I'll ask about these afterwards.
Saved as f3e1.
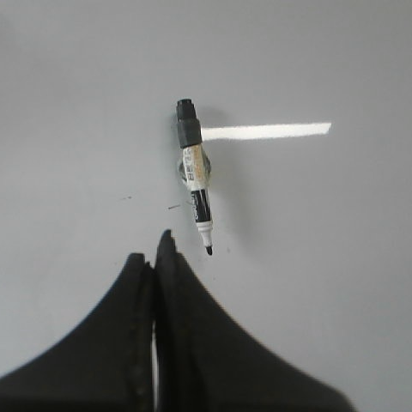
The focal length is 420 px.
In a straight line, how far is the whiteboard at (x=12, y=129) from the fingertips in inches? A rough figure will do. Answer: 12 in
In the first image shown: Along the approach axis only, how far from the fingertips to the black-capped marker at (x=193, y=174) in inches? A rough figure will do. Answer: 10 in
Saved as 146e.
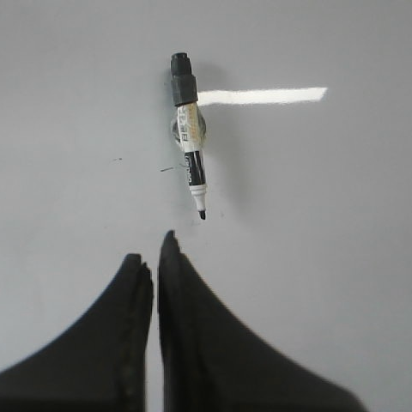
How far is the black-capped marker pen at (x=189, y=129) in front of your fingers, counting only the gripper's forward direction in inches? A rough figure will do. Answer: 9 in
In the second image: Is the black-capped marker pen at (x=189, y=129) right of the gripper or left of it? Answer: right
